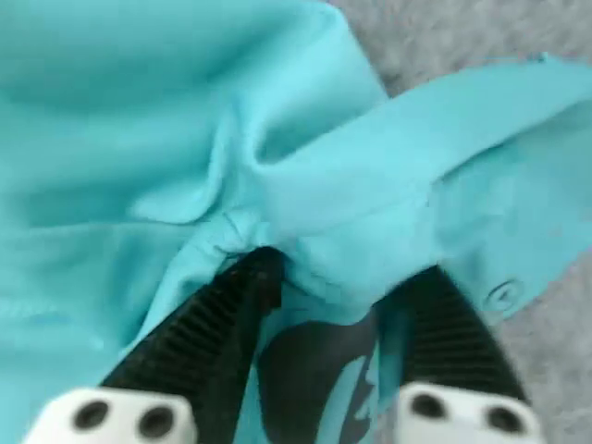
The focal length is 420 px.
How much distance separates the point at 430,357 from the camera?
0.09 m

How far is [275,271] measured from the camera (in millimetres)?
121

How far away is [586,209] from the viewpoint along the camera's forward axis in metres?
0.12

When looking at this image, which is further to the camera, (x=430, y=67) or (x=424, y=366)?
(x=430, y=67)

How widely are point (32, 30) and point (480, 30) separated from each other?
116mm

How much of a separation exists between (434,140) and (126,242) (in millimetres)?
93

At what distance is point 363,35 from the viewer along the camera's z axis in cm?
11.5

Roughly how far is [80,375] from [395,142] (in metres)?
0.12

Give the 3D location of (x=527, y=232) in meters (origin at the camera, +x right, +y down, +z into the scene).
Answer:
(0.068, 0.005, 0.121)

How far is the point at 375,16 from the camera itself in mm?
114

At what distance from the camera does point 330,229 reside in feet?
0.38

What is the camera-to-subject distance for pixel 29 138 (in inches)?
4.42

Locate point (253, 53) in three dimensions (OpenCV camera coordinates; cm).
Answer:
(-1.0, -4.4, 11.3)

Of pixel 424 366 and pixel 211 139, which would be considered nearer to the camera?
pixel 424 366

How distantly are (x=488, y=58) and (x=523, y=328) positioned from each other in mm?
97

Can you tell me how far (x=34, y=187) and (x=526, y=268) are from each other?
142 millimetres

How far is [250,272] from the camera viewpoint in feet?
0.39

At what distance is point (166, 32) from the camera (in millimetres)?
106

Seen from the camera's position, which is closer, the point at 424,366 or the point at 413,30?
the point at 424,366

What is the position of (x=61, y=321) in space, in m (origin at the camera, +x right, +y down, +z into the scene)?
(-0.072, 0.033, 0.132)

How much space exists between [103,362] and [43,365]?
0.02m
